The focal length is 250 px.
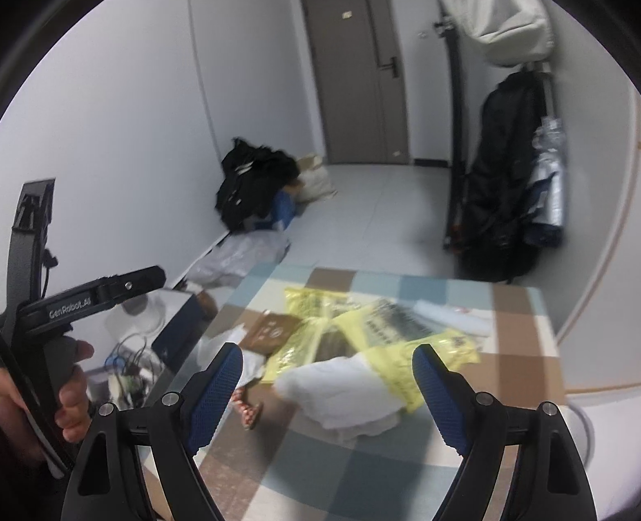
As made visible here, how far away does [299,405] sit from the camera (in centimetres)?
20.8

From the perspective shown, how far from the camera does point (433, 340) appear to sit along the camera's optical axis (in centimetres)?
22.2

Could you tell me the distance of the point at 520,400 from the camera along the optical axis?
15.4 centimetres

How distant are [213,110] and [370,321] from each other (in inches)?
52.72

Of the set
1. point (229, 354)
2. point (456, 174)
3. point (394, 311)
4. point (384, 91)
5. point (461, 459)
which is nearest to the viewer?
point (229, 354)

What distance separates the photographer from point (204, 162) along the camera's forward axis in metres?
1.103

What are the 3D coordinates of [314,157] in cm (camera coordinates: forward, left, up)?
(165.4, 4.6, 71.4)

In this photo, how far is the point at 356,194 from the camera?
169.2 cm

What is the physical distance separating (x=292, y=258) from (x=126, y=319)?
783 mm

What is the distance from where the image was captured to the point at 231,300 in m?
0.341

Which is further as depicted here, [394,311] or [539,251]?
[539,251]

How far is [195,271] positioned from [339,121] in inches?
77.52

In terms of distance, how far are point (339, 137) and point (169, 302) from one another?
2.134m

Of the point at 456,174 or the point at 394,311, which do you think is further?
the point at 456,174

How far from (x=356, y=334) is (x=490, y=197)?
13.75 inches

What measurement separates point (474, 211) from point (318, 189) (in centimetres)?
127.1

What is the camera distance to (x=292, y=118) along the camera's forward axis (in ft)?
6.121

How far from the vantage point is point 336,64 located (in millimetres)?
1815

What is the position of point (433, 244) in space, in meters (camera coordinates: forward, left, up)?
(1.084, -0.522, 0.078)

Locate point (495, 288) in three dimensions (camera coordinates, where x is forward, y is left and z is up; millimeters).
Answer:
(274, -231, -34)

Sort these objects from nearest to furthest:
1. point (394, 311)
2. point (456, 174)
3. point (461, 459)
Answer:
point (461, 459)
point (394, 311)
point (456, 174)

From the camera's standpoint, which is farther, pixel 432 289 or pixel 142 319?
pixel 142 319

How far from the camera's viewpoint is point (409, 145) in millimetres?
2089
